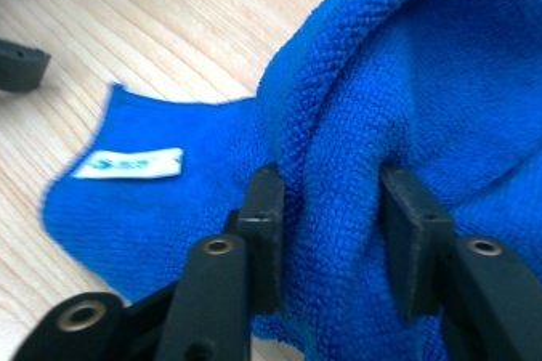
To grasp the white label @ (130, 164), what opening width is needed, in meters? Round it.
The estimated width of the white label @ (130, 164) is 0.01 m.
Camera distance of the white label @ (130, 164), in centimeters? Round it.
Along the camera's viewing axis, the white label @ (130, 164) is 14 cm out.
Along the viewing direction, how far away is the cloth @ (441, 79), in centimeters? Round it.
The distance from the camera to the cloth @ (441, 79) is 10 cm.
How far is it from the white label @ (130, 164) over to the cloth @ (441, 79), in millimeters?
From the white label @ (130, 164) to the cloth @ (441, 79) it is 116 mm.
